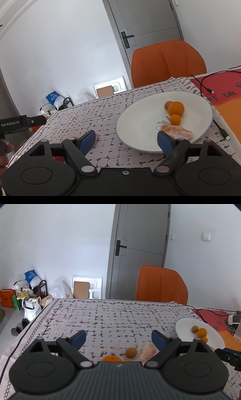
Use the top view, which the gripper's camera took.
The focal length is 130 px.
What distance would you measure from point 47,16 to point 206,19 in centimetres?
212.1

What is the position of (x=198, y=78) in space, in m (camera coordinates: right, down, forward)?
(0.313, -0.081, 0.440)

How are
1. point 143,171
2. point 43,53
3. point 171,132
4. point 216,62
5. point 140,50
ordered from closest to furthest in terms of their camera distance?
point 143,171 → point 171,132 → point 140,50 → point 216,62 → point 43,53

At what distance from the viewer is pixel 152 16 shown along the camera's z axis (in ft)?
4.537

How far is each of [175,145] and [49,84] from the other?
2.268 m

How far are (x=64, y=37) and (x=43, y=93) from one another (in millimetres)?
1079

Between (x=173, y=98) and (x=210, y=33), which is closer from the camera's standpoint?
(x=173, y=98)

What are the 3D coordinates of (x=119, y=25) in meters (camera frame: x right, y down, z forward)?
(-0.016, -0.950, 1.487)

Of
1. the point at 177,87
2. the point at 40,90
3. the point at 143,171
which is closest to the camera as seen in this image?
the point at 143,171

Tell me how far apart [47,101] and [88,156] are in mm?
2244

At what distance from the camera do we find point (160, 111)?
1.025ft

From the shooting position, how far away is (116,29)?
1508mm

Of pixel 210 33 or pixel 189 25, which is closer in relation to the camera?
pixel 210 33

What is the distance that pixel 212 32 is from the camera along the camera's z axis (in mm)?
742

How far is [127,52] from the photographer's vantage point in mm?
1623

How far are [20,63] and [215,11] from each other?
287.5cm

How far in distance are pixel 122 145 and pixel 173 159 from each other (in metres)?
0.209

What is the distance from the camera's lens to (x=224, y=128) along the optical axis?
0.579 feet

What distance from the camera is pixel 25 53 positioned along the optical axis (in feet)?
5.723

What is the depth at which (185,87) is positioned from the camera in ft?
1.285

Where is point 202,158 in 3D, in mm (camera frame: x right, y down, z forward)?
(48, 35, 57)

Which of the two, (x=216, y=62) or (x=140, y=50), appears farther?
(x=216, y=62)

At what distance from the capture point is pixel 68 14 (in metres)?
1.460
